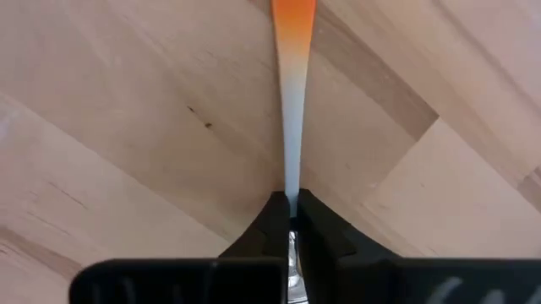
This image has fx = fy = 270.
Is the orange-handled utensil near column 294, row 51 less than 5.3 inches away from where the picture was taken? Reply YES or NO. YES.
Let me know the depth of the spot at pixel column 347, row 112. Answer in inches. 3.8
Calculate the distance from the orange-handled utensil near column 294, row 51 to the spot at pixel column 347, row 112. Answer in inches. 1.1
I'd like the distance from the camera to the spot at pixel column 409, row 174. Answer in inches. 4.1
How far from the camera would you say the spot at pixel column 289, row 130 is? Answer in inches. 3.7
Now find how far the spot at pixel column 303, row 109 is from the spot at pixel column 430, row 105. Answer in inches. 1.9
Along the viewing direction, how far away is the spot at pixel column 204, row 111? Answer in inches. 3.7
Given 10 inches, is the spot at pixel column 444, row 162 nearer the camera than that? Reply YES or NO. YES.
